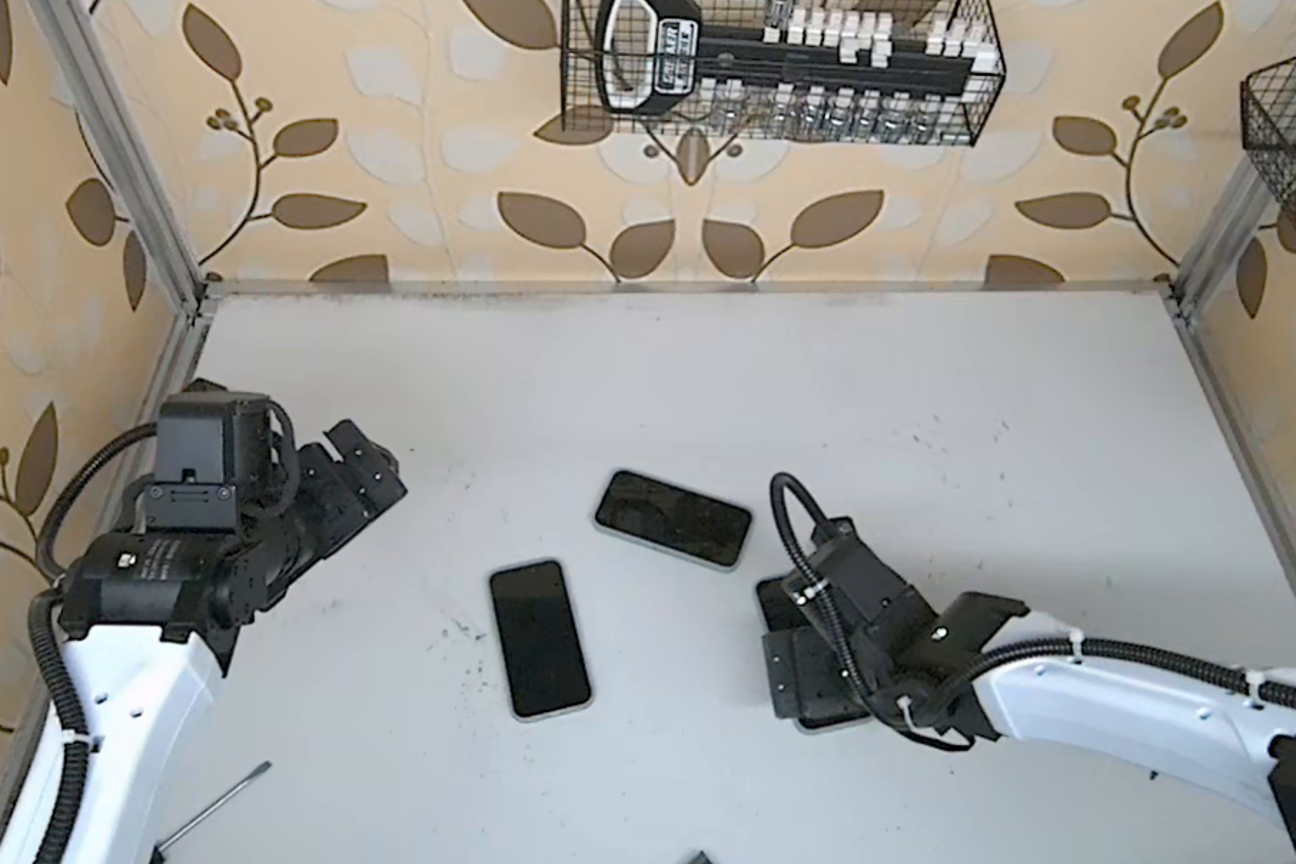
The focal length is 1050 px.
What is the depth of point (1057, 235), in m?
1.196
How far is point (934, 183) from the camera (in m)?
1.151
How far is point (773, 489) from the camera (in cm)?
72.6
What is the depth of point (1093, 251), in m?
1.217
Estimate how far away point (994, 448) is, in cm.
108.6
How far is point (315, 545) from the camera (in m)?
0.679
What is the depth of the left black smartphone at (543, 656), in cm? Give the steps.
Edge pixels: (530, 603), (556, 709)
Physical size ≈ 9.7 cm
Size in pixels = √((556 − 530)² + (709 − 603)²) = 109 px
Depth = focal length × physical size / size in pixels = 1050 × 9.7 / 109 = 93.4 cm
